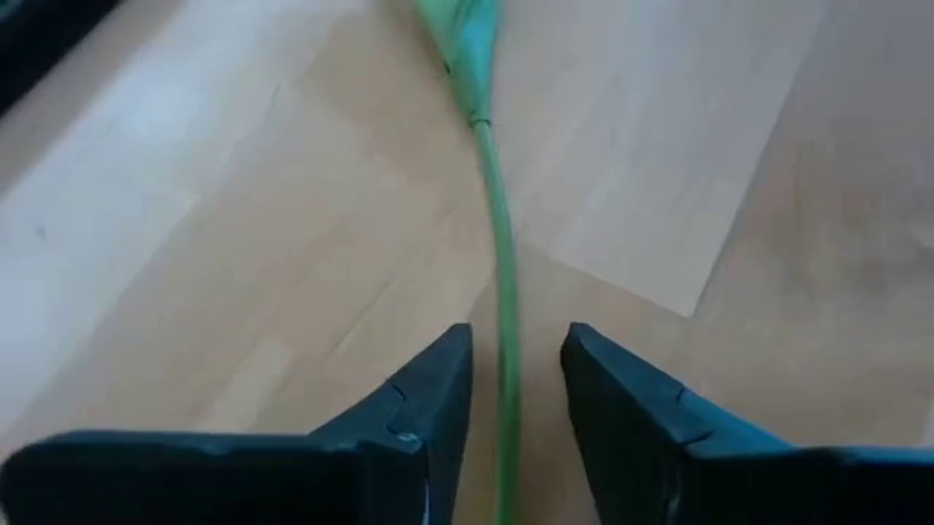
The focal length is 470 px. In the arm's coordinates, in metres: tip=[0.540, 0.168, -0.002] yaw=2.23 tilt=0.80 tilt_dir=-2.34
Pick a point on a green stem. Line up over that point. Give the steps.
Green stem: at (501, 315)
Where the gripper would land: (516, 354)
Gap right in the picture ≈ -0.003 m
Gap up in the picture ≈ 0.010 m
Picture right, in the arm's axes = (cos(yaw), sin(yaw)) = (cos(2.23), sin(2.23)) = (-0.612, 0.790)
Picture up, in the arm's axes = (-sin(yaw), cos(yaw)) = (-0.790, -0.612)
Move = gap right × picture right + gap up × picture up = -0.003 × (-0.612, 0.790) + 0.010 × (-0.790, -0.612) = (-0.006, -0.008) m
Goal = tip + move = (0.540, 0.168) + (-0.006, -0.008) = (0.534, 0.160) m
Distance to move = √((-0.006)² + (-0.008)²) = 0.010 m
Lined up already (within 0.02 m)? 0.010 < 0.02, so yes
